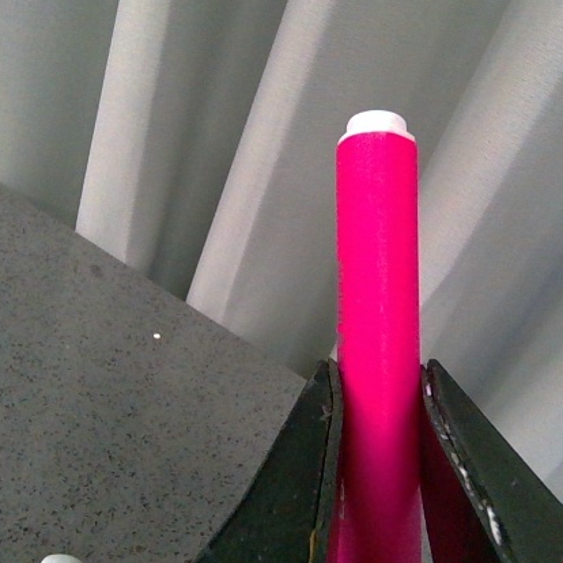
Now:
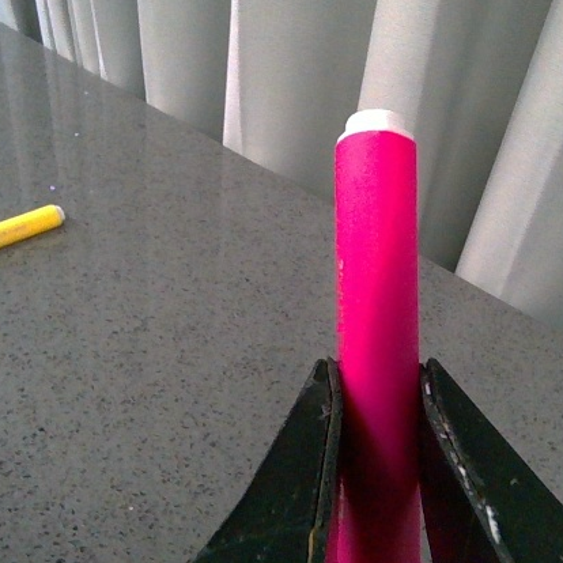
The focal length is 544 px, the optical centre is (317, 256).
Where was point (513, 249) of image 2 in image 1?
[232, 280]
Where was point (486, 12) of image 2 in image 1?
[218, 59]
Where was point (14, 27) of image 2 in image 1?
out of view
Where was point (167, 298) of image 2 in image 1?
out of view
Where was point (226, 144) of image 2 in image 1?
out of view
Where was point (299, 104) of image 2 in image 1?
[36, 114]
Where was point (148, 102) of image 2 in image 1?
out of view
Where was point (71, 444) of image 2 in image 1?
out of view
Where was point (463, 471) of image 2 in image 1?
on the gripper
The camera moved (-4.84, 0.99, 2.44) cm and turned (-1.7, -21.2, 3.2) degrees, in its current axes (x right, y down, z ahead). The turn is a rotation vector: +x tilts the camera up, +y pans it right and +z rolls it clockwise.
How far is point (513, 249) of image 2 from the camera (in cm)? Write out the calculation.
In image 1: (232, 280)
Lens distortion: small
Corrected for the turn = (232, 280) rotated by (1.7, 21.2, -3.2) degrees = (437, 263)
Shift in x = 437 - 513 = -76 px
Pixels from centre = 437 - 317 = 120 px
Depth = (focal length · move right - pixels from centre · move ahead) / shift = (544 · (-4.84) - 120 · 2.44) / (-76) = (-2632.96 - 292.8) / (-76) = -2925.76 / (-76) = 38.5 cm
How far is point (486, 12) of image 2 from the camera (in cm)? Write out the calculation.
In image 1: (218, 59)
Lens distortion: small
Corrected for the turn = (218, 59) rotated by (1.7, 21.2, -3.2) degrees = (410, 41)
Shift in x = 410 - 486 = -76 px
Pixels from centre = 410 - 317 = 93 px
Depth = (focal length · move right - pixels from centre · move ahead) / shift = (544 · (-4.84) - 93 · 2.44) / (-76) = (-2632.96 - 226.92) / (-76) = -2859.88 / (-76) = 37.6 cm
